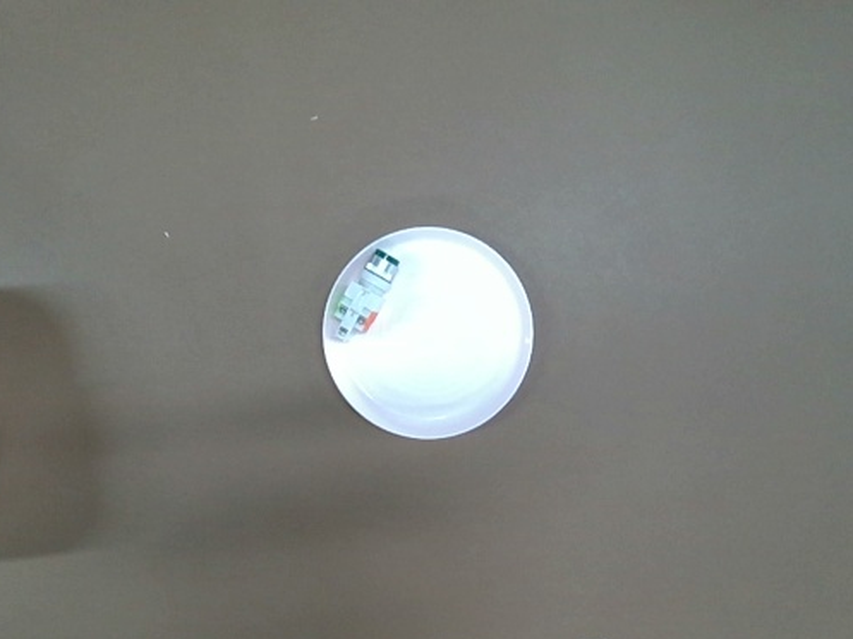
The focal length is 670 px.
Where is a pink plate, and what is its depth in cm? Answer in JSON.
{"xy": [447, 352], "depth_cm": 59.8}
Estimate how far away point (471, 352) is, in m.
0.596
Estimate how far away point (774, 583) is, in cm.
62.0
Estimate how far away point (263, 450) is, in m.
0.622
